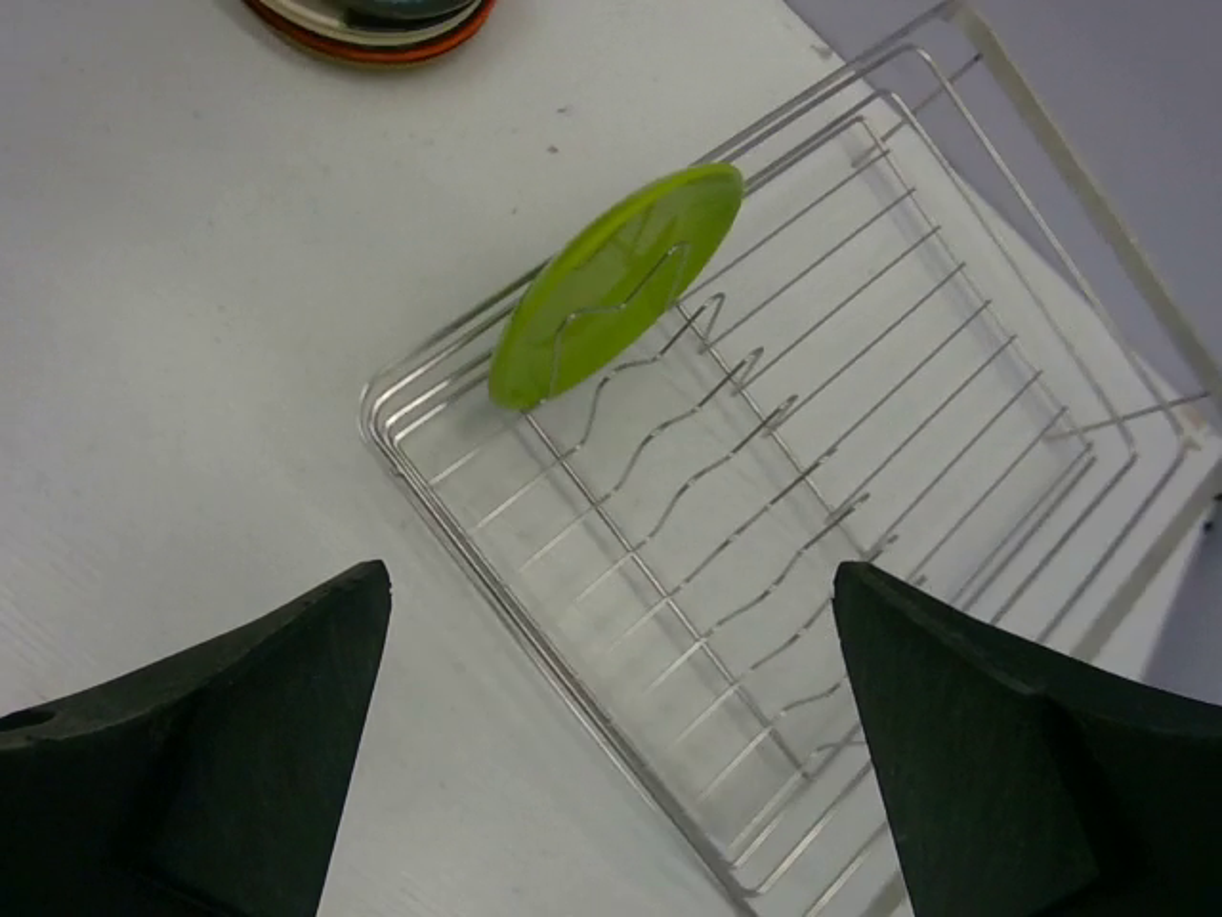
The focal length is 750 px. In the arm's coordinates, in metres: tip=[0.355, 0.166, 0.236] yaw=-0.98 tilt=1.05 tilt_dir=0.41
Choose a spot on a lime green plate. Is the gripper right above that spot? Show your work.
Lime green plate: at (600, 295)
Spot straight below the gripper: (470, 596)
Gap right in the image ≈ 0.038 m
Gap up in the image ≈ 0.124 m
Image right, in the arm's axes = (cos(yaw), sin(yaw)) = (cos(-0.98), sin(-0.98)) = (0.557, -0.830)
Image up, in the arm's axes = (-sin(yaw), cos(yaw)) = (0.830, 0.557)
Move = gap right × image right + gap up × image up = 0.038 × (0.557, -0.830) + 0.124 × (0.830, 0.557) = (0.124, 0.038) m
New position = tip + move = (0.355, 0.166) + (0.124, 0.038) = (0.479, 0.204) m
Distance to move = √(0.124² + 0.038²) = 0.130 m
Lined up (within 0.02 m)? 0.130 ≥ 0.02, so no
